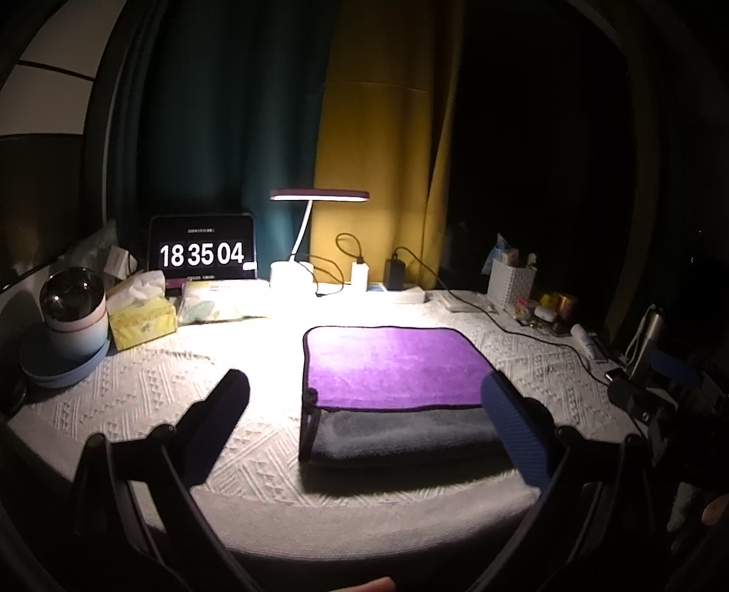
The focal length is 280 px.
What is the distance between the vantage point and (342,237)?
0.643m

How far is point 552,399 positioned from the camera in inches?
13.36

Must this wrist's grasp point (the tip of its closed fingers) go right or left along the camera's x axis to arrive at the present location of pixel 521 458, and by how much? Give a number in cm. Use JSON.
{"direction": "right", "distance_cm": 5.3}

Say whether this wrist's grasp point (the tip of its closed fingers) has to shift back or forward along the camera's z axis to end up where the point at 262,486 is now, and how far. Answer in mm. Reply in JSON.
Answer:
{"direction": "forward", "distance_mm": 71}

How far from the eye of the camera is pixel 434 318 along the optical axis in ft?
1.948

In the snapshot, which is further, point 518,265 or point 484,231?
point 484,231

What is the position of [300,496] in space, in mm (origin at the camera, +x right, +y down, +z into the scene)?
(-56, 183, 200)

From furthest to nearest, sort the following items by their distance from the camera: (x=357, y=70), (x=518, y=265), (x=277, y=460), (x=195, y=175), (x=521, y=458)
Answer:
1. (x=518, y=265)
2. (x=195, y=175)
3. (x=357, y=70)
4. (x=277, y=460)
5. (x=521, y=458)

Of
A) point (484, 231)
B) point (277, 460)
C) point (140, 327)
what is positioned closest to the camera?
point (277, 460)

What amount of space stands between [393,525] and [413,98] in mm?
705

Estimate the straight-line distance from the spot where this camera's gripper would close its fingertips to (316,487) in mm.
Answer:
172

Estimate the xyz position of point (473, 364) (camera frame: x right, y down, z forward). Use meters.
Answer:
(0.182, 0.116, 0.423)

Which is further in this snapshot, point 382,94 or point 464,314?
point 464,314

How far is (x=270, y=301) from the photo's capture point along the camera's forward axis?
50.8cm

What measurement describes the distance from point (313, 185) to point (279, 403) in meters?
0.473

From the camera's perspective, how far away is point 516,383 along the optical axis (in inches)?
15.11

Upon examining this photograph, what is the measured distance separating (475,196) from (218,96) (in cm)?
69.0

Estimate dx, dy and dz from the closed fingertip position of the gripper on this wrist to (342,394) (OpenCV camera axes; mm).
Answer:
(-25, 93, 209)

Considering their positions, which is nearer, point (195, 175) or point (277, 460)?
point (277, 460)

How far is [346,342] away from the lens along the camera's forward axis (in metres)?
0.461

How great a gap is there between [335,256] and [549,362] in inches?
20.75

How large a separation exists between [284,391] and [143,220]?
0.560m

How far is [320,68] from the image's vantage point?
473 mm

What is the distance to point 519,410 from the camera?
7.7 cm

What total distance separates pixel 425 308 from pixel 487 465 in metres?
0.421

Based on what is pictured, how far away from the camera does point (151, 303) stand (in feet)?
1.178

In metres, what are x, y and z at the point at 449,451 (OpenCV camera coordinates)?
(0.089, 0.162, 0.244)
